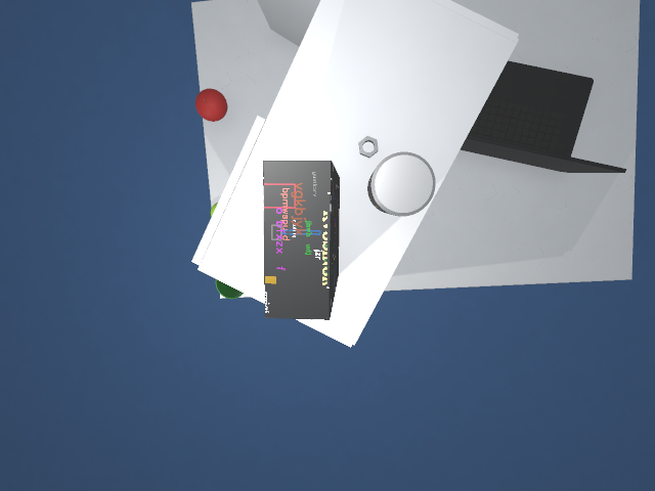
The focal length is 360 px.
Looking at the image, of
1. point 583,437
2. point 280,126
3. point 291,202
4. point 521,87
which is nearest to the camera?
point 291,202

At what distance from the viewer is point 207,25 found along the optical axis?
3.221 feet

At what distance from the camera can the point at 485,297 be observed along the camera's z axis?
67.67 inches

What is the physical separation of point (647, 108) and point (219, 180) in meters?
1.851

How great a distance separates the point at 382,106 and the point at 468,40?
0.144 m

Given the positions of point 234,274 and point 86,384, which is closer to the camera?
point 234,274

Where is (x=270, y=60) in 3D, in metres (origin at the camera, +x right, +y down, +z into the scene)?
(-0.156, -0.506, 0.981)

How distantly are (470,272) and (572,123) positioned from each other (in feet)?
1.532

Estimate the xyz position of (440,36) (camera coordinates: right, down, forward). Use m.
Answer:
(0.156, -0.288, 0.493)

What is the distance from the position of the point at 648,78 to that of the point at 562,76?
1062mm

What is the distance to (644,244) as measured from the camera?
164.2 centimetres

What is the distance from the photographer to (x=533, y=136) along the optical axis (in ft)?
3.095

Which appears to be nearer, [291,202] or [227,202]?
[291,202]

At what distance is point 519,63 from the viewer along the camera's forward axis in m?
0.927

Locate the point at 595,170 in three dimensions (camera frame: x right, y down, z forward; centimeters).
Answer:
(59.5, -16.7, 79.5)

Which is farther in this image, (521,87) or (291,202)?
(521,87)

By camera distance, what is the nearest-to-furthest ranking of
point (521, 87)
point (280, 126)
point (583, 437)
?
1. point (280, 126)
2. point (521, 87)
3. point (583, 437)

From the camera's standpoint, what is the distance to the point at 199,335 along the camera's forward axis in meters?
1.843

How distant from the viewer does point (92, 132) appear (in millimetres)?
1762

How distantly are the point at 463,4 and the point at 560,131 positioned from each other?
41.7 cm

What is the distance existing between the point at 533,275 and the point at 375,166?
2.372 ft

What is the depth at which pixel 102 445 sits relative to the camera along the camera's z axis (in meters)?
1.954

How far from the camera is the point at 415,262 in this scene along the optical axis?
1.015 meters
